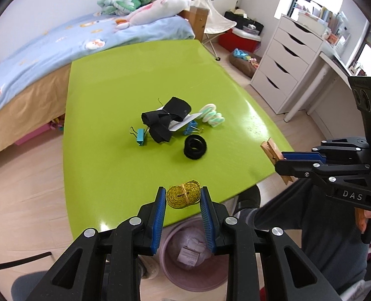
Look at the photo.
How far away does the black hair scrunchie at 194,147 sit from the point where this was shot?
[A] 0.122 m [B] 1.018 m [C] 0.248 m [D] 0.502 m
[C] 0.248 m
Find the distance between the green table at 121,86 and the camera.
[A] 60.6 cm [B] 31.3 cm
[B] 31.3 cm
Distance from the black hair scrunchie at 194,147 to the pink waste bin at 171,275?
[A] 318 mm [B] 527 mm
[A] 318 mm
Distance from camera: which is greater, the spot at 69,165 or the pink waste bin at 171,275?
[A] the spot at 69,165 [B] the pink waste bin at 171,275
[B] the pink waste bin at 171,275
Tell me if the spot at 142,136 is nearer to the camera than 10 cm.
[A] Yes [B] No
[B] No
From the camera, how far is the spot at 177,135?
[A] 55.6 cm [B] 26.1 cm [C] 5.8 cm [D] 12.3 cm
[B] 26.1 cm
